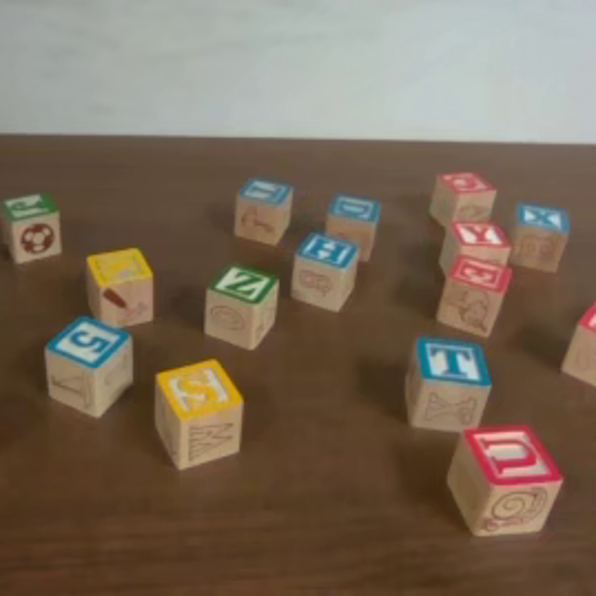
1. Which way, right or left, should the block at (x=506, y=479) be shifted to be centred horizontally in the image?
left
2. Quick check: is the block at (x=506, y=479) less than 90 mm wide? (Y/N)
Y.
